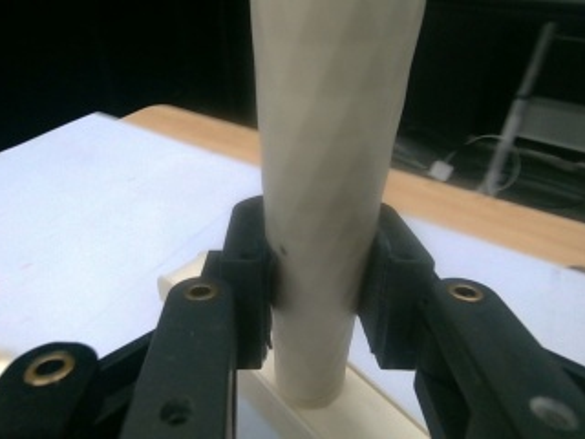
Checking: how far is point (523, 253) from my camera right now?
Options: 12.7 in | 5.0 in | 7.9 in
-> 12.7 in
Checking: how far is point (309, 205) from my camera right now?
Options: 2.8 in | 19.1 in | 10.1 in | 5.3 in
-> 2.8 in
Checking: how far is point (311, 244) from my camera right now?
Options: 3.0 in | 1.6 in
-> 3.0 in
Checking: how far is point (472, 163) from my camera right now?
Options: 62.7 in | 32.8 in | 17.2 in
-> 62.7 in
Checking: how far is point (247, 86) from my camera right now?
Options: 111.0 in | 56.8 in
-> 56.8 in
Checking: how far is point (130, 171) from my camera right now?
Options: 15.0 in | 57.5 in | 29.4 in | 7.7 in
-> 15.0 in
